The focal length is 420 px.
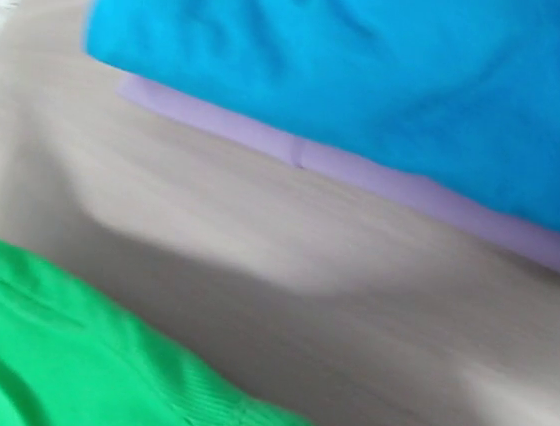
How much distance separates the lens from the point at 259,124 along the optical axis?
17.4 centimetres

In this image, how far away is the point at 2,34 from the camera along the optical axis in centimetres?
40.1

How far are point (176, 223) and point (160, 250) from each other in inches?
0.60

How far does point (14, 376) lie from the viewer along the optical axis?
21.2 centimetres

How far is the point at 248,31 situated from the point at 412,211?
0.277 feet

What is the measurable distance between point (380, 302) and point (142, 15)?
142mm

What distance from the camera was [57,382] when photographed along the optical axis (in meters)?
0.196

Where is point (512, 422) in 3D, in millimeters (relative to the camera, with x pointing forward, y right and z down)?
(114, 80, 70)

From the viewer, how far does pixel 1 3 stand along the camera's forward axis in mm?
440

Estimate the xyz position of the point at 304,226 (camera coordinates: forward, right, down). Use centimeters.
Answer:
(16.3, 0.9, 0.5)

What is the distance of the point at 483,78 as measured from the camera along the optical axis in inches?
3.83

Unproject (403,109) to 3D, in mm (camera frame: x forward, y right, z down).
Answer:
(112, 34, -30)

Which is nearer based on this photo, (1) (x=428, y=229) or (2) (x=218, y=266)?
(1) (x=428, y=229)

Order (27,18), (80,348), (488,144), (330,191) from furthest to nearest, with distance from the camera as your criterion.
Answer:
(27,18)
(80,348)
(330,191)
(488,144)

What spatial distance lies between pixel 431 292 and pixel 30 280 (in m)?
0.192

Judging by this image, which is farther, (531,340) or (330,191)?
(330,191)

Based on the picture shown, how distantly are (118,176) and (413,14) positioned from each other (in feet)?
0.567

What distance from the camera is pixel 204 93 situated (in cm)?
14.7

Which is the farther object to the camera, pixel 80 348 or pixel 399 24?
pixel 80 348

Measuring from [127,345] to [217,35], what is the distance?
0.403ft

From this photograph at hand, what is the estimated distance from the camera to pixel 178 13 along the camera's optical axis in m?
0.138

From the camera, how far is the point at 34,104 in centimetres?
29.2

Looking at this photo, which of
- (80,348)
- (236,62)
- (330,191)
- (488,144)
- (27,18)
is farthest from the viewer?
(27,18)
